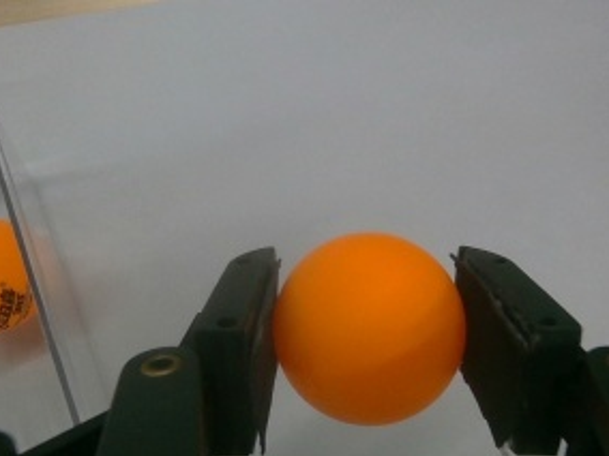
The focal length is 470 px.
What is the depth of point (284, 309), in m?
0.091
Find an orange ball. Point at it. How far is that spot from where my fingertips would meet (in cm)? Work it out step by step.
Where the fingertips would meet: at (361, 287), depth ≈ 11.4 cm
Orange ball: at (369, 328), depth ≈ 8.1 cm
Ahead = object depth - fingertip depth = 8.1 - 11.4 = -3.3 cm
Right of the fingertips ≈ -0.1 cm
Down from the fingertips ≈ 0.5 cm
Distance = √(ahead² + right² + down²) = √((-3.3)² + (-0.1)² + 0.5²) = 3.3 cm
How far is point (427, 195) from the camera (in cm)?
24.8
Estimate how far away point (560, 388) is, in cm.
7.2
